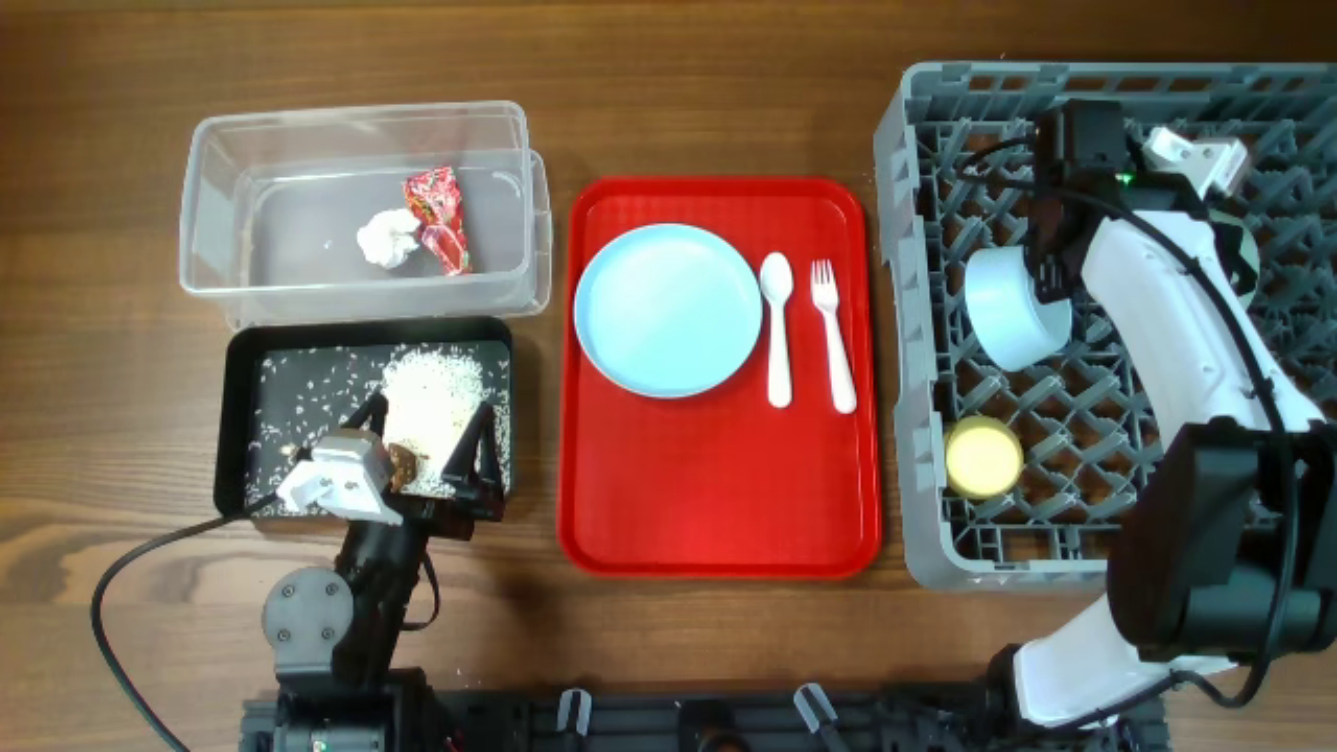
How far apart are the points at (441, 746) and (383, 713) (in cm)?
11.9
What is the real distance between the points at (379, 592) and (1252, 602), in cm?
52.6
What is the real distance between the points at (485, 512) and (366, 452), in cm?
12.2
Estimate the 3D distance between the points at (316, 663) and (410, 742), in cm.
11.9
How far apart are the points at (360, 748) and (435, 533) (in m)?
0.16
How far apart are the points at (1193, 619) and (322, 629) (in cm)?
48.3
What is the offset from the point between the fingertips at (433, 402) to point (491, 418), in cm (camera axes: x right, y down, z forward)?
4.8, 1.2, -1.5
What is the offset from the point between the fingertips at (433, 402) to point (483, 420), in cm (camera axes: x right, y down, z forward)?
4.5, 1.3, -3.0
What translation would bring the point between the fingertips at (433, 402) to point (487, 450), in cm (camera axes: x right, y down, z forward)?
4.6, 3.6, -2.1
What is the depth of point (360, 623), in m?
0.60
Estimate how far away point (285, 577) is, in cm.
59.4
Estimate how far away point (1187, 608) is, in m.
0.46
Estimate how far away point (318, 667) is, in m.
0.57
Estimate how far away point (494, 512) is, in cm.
70.6
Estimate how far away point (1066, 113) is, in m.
0.68
